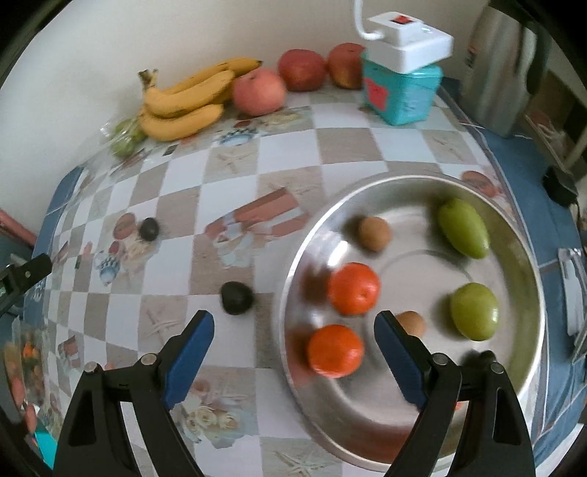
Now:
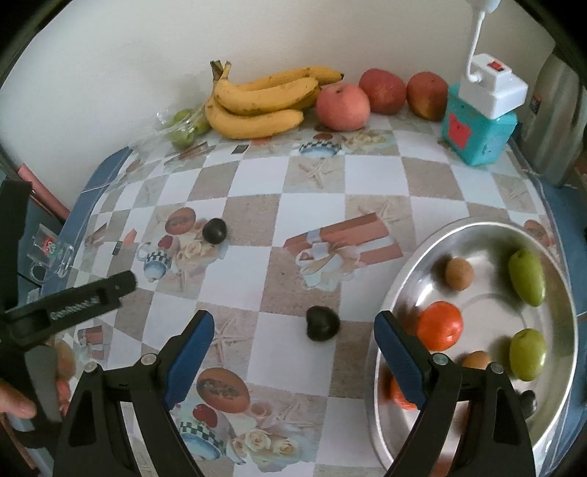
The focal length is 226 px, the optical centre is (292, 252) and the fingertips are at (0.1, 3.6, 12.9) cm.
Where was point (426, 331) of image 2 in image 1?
[334, 295]
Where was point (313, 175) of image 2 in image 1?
[230, 162]
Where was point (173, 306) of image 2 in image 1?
[124, 303]
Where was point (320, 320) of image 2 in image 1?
[233, 294]
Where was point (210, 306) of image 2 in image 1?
[152, 297]
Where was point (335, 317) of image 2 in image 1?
[248, 290]
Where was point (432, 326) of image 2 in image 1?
[340, 289]
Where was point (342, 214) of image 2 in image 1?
[254, 194]
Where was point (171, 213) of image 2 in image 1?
[116, 220]
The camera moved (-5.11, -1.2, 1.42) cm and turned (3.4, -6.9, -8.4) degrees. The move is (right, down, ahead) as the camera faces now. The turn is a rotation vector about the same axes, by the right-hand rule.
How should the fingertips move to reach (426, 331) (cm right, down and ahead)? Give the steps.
Same point in image 1: (334, 295)
Lens distortion: too large to triangulate
Depth by eye ~ 12.8 cm
Right of the camera ~ 9.2 cm
Down from the camera ~ 5.5 cm
From the fingertips = (right, down, depth) - fingertips = (9.2, 5.5, 12.8) - (0.1, 3.6, 12.9) = (9.1, 1.9, -0.1) cm
Between the fingers? no
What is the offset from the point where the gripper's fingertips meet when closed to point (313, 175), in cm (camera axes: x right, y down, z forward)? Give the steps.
Same point in image 1: (230, 162)
Lens distortion: too large to triangulate
Depth by eye ~ 23.8 cm
Right of the camera ~ 2.4 cm
Down from the camera ~ -8.5 cm
From the fingertips = (right, down, depth) - fingertips = (2.4, -8.5, 23.8) - (0.1, 3.6, 12.9) = (2.3, -12.1, 10.9) cm
Between the fingers? no
